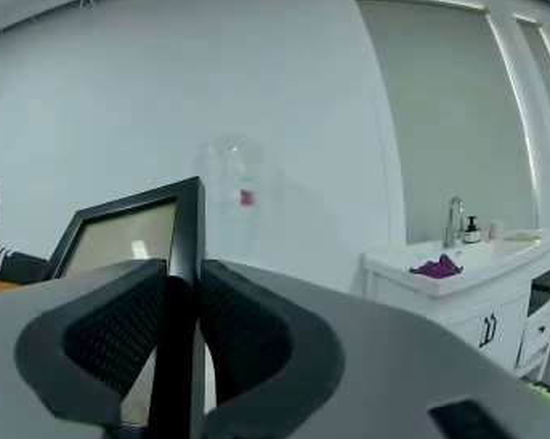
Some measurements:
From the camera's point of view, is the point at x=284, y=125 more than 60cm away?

yes

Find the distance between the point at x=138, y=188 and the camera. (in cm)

around 118.1cm

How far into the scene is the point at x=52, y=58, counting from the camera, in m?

around 1.030m

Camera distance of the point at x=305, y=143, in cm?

around 124.6cm

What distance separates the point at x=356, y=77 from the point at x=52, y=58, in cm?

around 221.3cm

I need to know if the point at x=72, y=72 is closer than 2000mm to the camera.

yes

